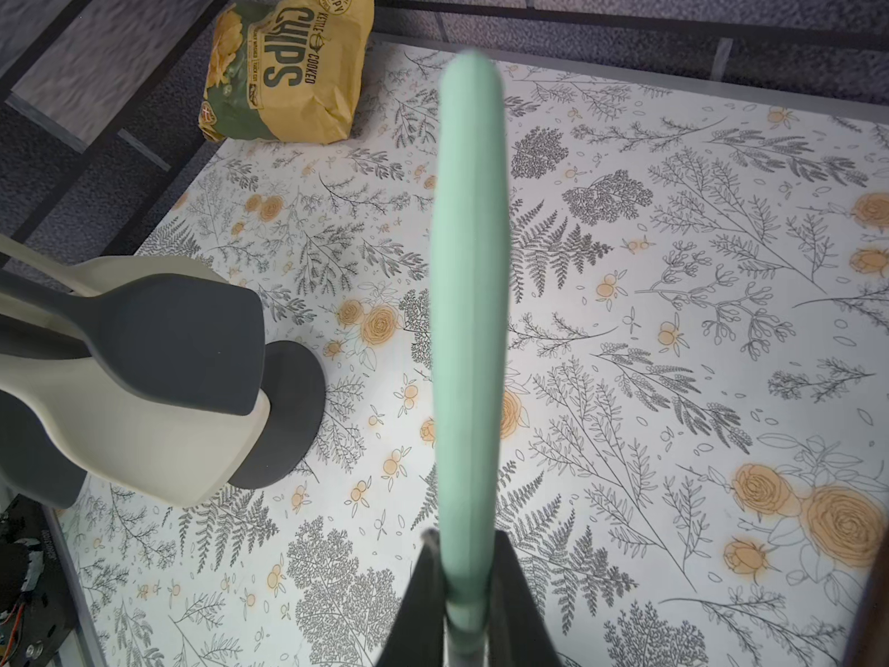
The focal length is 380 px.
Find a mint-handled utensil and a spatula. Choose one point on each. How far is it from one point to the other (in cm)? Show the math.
Mint-handled utensil: pixel (472, 233), depth ≈ 5.0 cm
Spatula: pixel (174, 331), depth ≈ 23.7 cm
Gap across the image ≈ 18.3 cm
Depth gap = 23.7 − 5.0 = 18.7 cm
Distance = √(gap across the image² + depth gap²) = √(18.3² + 18.7²) = 26.2 cm
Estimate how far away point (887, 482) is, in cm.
21.3
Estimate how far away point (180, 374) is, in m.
0.232
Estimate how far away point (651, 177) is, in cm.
32.9
